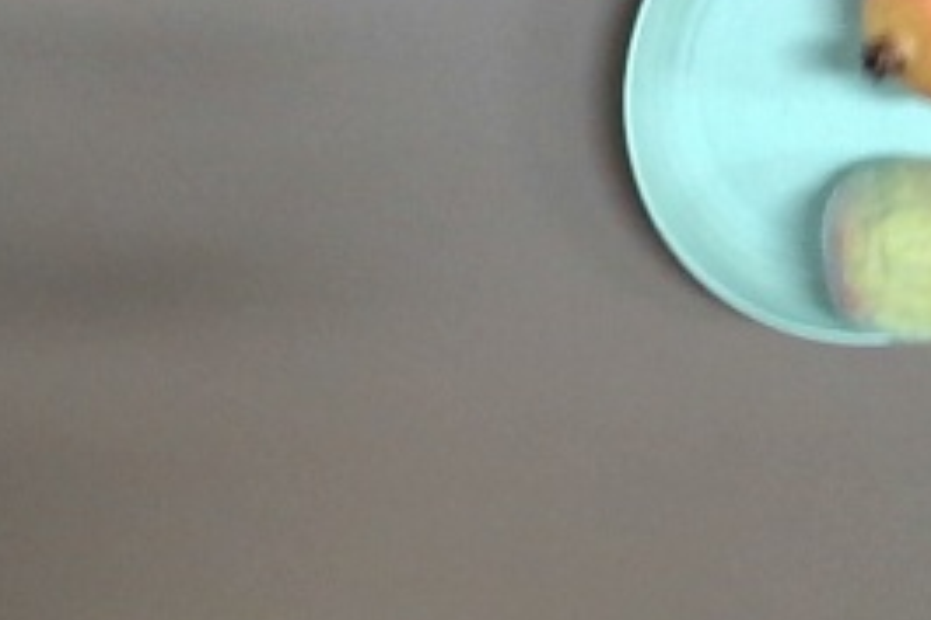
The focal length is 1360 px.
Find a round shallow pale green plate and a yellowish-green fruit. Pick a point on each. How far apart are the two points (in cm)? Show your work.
Round shallow pale green plate: at (754, 106), depth ≈ 57.6 cm
Yellowish-green fruit: at (911, 225), depth ≈ 54.0 cm
Offset in the image plane ≈ 7.3 cm
Depth offset = 57.6 − 54.0 = 3.6 cm
Distance = √(offset in the image plane² + depth offset²) = √(7.3² + 3.6²) = 8.1 cm
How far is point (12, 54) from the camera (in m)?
0.588
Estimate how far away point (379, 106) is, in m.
0.588
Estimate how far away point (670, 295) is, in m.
0.606
